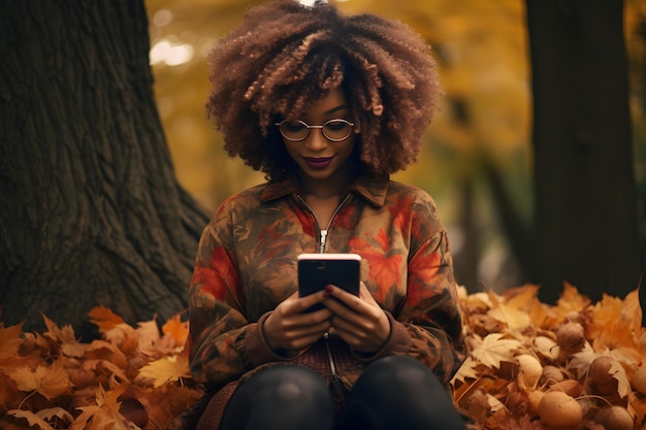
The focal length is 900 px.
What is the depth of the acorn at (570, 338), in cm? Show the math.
Edge pixels: (570, 321), (570, 354)
Actual size ≈ 13.1 cm
Apparent size = 354 - 321 = 33 px
Distance = focal length * actual size / apparent size = 900 * 13.1 / 33 = 357.3 cm
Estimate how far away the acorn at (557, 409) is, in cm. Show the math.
Edge pixels: (537, 409), (582, 409)
Actual size ≈ 15.2 cm
Apparent size = 582 - 537 = 45 px
Distance = focal length * actual size / apparent size = 900 * 15.2 / 45 = 304.0 cm
